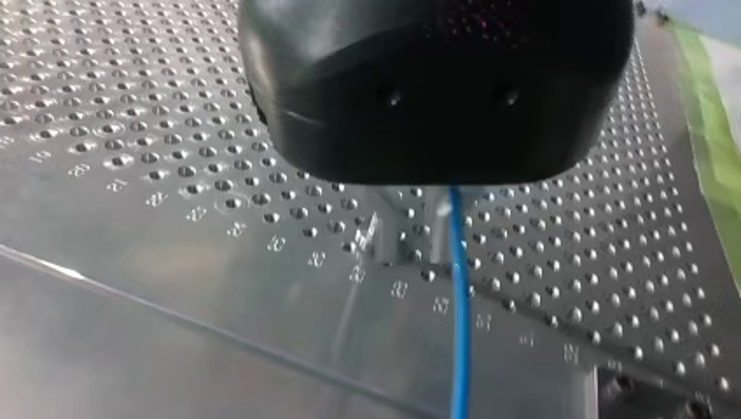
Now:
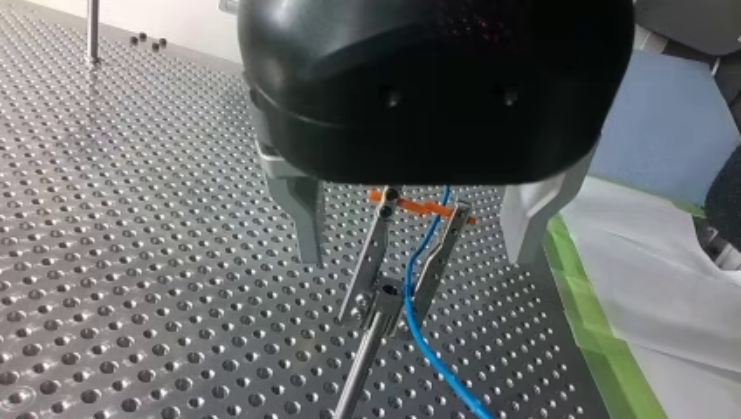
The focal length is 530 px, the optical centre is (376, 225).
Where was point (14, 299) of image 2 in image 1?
[119, 61]
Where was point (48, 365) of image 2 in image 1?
[139, 112]
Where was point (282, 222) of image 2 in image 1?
hidden
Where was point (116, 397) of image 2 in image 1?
[195, 144]
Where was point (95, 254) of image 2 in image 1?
[197, 41]
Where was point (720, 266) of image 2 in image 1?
out of view
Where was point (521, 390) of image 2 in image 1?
[620, 217]
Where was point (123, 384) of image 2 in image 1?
[203, 137]
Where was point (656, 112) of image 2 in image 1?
out of view
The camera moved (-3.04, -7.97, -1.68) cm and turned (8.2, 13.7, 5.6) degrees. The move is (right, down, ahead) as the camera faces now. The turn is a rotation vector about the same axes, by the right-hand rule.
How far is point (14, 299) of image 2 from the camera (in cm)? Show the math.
In image 1: (119, 61)
Lens distortion: small
Corrected for the turn = (119, 61) rotated by (-8.2, -13.7, -5.6) degrees = (-63, 157)
Parallax in y = 157 − 299 = -142 px
Pixels from centre = 157 − 225 = -68 px
Depth = (focal length × move down − pixels from centre × move ahead) ÷ parallax = (530 × (-7.97) − (-68) × (-1.68)) ÷ (-142) = (-4224.1 − 114.24) ÷ (-142) = -4338.34 ÷ (-142) = 30.6 cm
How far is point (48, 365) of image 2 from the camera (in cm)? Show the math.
In image 1: (139, 112)
Lens distortion: small
Corrected for the turn = (139, 112) rotated by (-8.2, -13.7, -5.6) degrees = (-36, 212)
Parallax in y = 212 − 365 = -153 px
Pixels from centre = 212 − 225 = -13 px
Depth = (focal length × move down − pixels from centre × move ahead) ÷ parallax = (530 × (-7.97) − (-13) × (-1.68)) ÷ (-153) = (-4224.1 − 21.84) ÷ (-153) = -4245.94 ÷ (-153) = 27.8 cm
